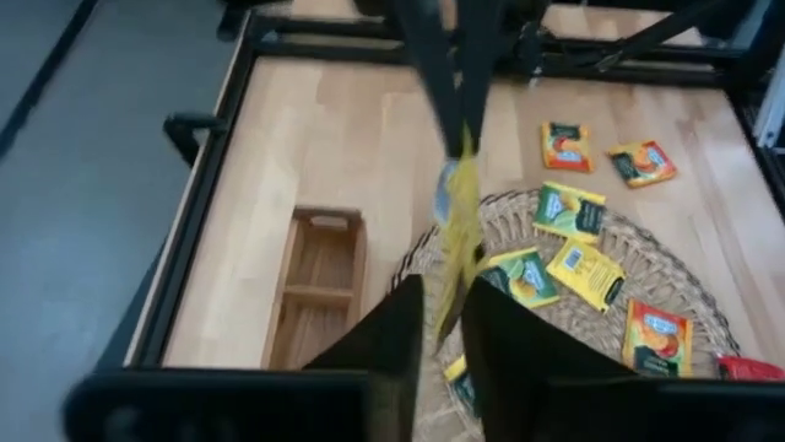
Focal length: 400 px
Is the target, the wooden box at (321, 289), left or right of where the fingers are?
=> left
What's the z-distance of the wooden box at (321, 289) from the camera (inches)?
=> ~16.7 in
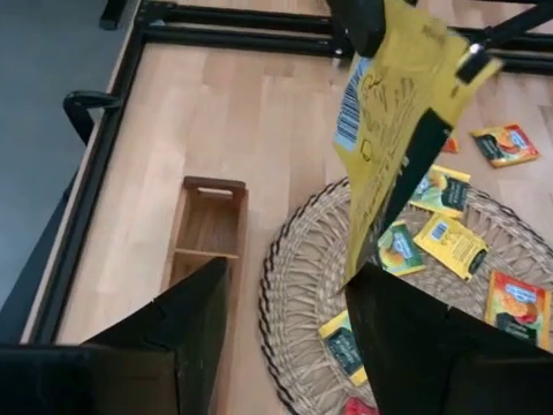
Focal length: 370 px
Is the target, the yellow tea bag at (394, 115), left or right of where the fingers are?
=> right
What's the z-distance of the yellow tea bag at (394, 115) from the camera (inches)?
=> ~3.6 in
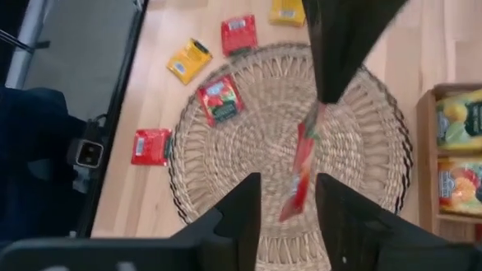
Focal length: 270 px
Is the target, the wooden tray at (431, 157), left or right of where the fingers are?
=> right
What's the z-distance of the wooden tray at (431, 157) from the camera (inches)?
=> ~12.8 in
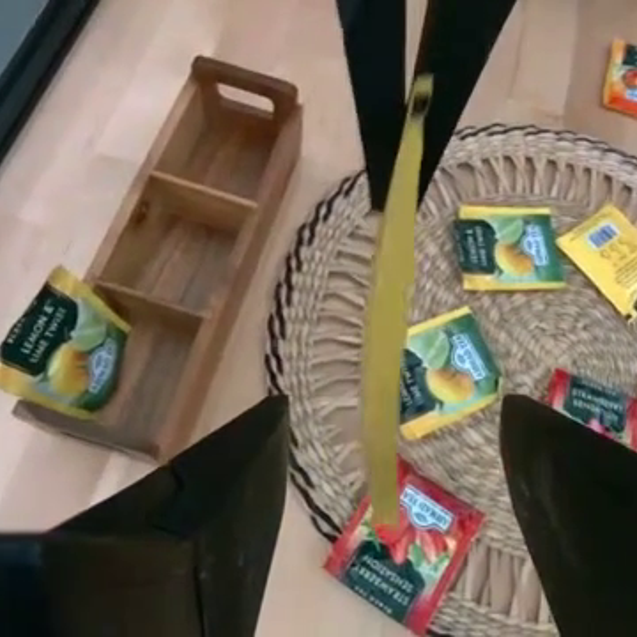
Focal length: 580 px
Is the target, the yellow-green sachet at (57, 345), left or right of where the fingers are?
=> left
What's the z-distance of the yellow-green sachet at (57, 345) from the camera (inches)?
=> ~11.7 in
